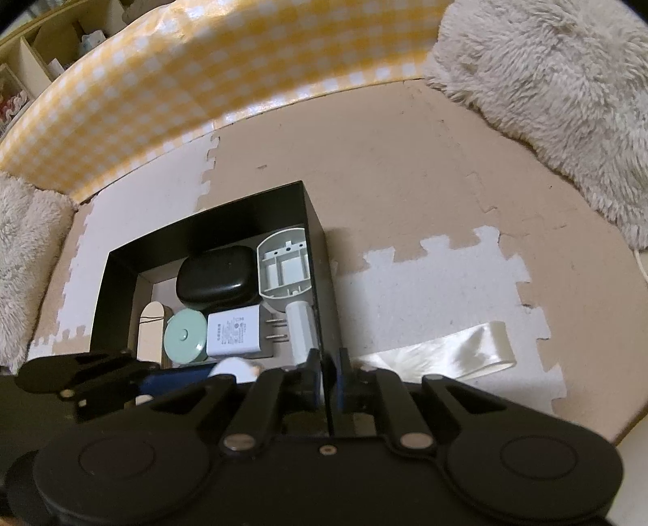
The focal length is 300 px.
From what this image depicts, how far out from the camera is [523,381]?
0.173 metres

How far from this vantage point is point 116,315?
223mm

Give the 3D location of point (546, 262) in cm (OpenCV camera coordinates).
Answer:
(17.9, -1.5, 20.4)

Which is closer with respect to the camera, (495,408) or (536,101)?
(495,408)

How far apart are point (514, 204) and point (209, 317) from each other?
283 millimetres

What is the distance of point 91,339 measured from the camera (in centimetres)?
18.8

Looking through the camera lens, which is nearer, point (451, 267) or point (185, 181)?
point (451, 267)

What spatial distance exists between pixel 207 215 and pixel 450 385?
0.206 meters

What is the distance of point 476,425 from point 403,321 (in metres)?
0.158

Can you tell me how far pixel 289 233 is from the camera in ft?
0.794

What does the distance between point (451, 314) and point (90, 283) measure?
0.450m

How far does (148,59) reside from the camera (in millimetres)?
249

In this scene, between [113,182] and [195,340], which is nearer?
[195,340]

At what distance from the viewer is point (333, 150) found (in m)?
0.315

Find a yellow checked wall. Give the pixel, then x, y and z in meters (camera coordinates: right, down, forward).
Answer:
(202, 77), at (-0.174, -0.274, 0.310)

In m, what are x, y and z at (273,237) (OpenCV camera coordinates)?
(-0.048, -0.035, 0.243)

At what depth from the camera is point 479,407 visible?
73 millimetres

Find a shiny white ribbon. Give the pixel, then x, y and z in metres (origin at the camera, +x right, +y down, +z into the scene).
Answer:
[445, 350], at (0.078, 0.048, 0.192)

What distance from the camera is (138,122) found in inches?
13.66
